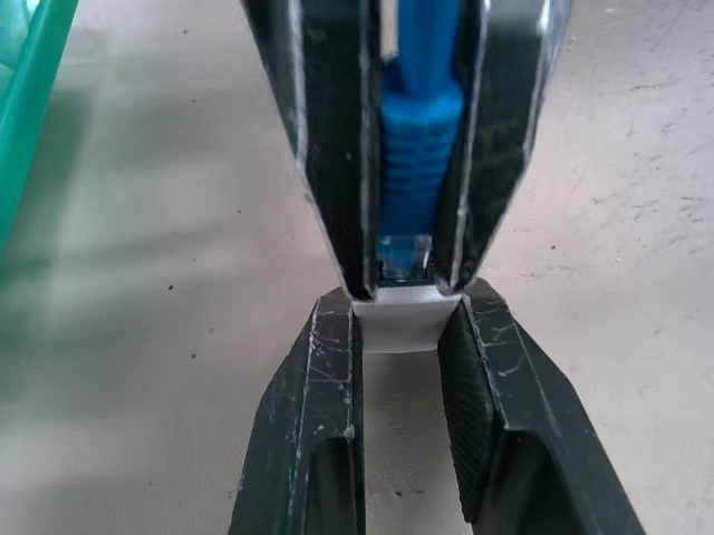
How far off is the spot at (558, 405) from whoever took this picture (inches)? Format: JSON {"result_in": 2.4}
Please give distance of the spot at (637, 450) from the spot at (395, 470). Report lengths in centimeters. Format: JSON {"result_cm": 5.1}
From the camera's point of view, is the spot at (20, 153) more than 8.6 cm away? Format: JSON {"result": true}
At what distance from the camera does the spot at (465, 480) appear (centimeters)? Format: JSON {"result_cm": 6.9}
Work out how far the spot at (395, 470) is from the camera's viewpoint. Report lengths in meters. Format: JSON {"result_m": 0.085}
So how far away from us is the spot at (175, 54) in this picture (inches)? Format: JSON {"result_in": 6.2}
